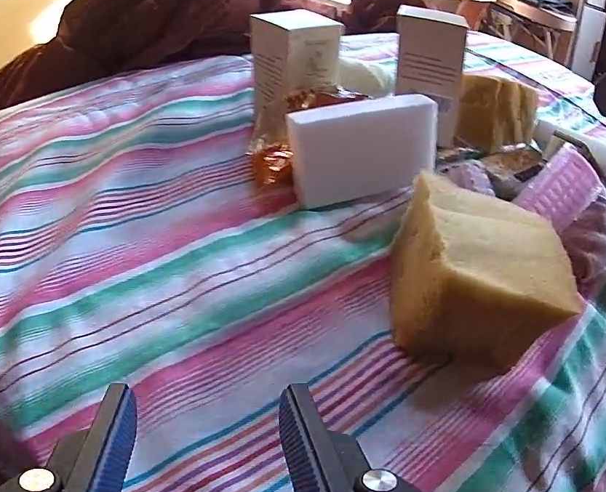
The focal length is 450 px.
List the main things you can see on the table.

There are a yellowish block, a white block, two upright white boxes, a shiny orange-brown wrapper and a pink textured item on a striped cloth.

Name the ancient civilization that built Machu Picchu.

The Inca

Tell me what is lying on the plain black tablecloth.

The tablecloth isn't plain black; it's striped in pink, green, white and blue, with blocks, boxes and a shiny wrapper on it.

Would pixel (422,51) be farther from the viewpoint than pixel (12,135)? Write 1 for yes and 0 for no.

0

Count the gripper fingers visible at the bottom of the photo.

Two

